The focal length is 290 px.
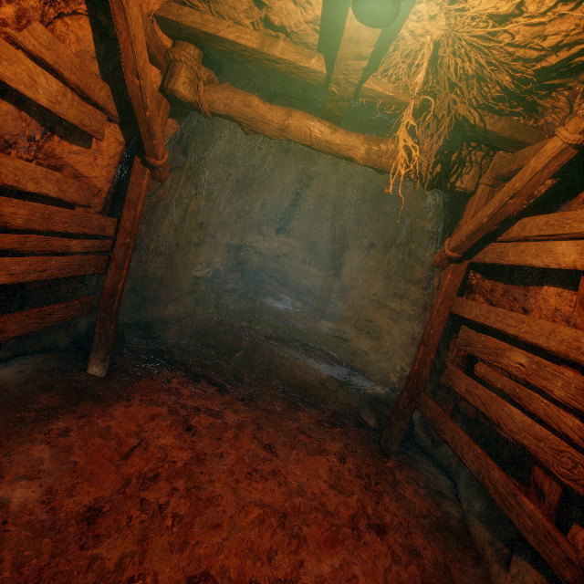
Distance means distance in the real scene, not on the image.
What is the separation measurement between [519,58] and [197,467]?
187 inches

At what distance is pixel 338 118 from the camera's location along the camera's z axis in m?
3.61

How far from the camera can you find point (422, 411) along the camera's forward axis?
376cm

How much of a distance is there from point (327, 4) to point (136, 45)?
1.75m

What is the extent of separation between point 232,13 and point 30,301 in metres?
4.02

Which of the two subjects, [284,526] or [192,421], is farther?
[192,421]

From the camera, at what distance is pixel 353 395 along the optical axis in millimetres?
5539

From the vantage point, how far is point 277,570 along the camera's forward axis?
2.26 metres

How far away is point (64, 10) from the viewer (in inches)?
91.3

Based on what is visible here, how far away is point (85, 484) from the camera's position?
8.06 ft

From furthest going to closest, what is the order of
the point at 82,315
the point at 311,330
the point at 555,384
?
the point at 311,330 > the point at 82,315 > the point at 555,384

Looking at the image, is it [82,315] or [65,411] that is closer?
[65,411]

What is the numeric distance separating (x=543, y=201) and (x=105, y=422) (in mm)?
5256

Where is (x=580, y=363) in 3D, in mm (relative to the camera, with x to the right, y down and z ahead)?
(2094, 519, 2117)

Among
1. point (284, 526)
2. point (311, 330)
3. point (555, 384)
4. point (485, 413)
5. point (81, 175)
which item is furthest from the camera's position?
point (311, 330)

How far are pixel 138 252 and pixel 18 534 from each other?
446 centimetres

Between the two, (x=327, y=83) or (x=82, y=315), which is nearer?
(x=327, y=83)

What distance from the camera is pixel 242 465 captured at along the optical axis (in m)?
3.04

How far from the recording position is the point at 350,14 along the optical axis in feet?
6.84

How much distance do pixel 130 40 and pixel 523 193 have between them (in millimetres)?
3820

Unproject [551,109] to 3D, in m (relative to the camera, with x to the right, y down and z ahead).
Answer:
(2.65, -1.87, 2.98)

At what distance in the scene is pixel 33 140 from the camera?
262 cm

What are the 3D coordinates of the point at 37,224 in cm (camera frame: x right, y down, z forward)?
(-226, -61, 260)
